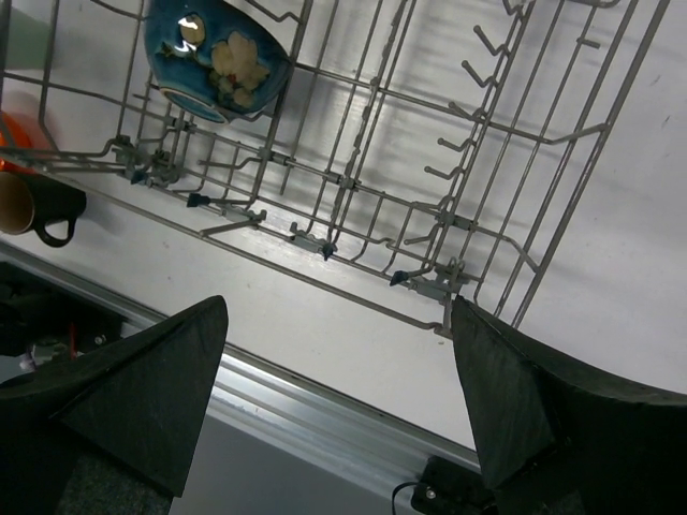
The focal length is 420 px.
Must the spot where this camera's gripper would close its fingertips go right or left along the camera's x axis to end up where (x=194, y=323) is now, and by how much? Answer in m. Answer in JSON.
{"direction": "left", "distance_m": 0.040}

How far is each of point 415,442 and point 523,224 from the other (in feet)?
0.868

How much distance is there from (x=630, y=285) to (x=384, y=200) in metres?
0.248

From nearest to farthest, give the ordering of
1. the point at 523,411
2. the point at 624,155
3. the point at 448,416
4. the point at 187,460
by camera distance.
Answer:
the point at 523,411
the point at 187,460
the point at 624,155
the point at 448,416

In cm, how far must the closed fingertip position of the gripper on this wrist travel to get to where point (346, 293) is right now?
31.0

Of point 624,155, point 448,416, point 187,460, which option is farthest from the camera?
point 448,416

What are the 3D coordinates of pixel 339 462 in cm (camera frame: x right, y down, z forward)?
(-1.4, 24.6, 49.6)

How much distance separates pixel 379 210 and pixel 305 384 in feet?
0.723

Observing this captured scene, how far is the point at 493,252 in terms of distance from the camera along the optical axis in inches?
16.14

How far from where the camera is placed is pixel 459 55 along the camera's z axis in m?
0.392

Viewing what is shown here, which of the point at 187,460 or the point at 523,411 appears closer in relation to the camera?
the point at 523,411

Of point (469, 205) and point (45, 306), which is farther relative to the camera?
point (45, 306)

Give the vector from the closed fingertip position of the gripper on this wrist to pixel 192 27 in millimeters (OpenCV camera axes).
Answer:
(-110, -184, 153)

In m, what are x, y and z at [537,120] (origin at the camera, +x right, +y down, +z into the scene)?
(0.172, -0.124, 0.387)

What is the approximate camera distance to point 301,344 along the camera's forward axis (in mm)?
484

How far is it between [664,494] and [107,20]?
23.41 inches

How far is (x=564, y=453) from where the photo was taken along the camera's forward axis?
68 millimetres

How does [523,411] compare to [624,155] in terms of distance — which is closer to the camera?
[523,411]

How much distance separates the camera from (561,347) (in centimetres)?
41.8

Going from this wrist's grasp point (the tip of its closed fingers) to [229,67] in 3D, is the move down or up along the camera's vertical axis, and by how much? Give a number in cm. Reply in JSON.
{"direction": "up", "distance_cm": 16.1}

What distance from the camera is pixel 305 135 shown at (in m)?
0.439

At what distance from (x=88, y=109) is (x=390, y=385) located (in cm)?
47.5

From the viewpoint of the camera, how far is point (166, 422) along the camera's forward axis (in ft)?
0.337

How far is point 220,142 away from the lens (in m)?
0.439

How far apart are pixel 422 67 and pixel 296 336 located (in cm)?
31.3

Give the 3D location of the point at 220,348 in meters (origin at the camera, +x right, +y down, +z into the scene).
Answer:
(-0.045, 0.032, 0.144)

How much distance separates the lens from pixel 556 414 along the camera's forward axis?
71 millimetres
